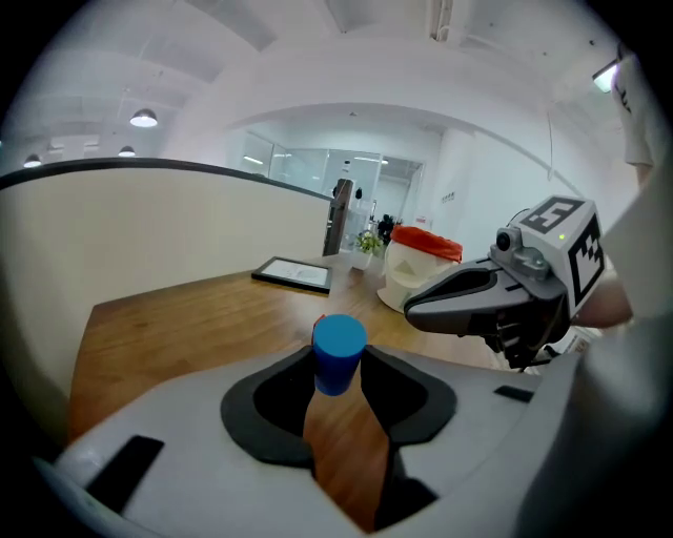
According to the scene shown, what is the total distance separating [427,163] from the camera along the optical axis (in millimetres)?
2627

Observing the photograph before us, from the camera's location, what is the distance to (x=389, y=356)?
0.078 metres

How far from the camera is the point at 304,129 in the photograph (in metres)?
3.064

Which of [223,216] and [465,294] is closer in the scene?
[465,294]

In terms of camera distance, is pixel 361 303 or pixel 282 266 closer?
pixel 361 303

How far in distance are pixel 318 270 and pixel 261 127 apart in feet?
13.048

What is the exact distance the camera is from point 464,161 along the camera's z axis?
1.291 metres

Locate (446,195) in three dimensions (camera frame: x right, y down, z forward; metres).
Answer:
(1.495, -0.990, 1.807)

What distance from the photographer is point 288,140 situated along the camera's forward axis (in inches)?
128.49

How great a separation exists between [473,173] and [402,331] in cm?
177.6

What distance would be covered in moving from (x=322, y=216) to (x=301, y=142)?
352.8 centimetres

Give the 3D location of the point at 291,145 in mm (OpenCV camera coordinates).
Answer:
(-1126, -3072, 3301)

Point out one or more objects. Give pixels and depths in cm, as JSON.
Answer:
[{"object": "blue cylinder block", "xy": [340, 355], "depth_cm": 7.9}]

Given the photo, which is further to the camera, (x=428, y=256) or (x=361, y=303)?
(x=361, y=303)

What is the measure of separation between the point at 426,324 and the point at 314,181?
4086 millimetres

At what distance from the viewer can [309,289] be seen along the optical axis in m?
0.383

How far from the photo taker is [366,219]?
347.9 cm

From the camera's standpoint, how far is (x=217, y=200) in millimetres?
365
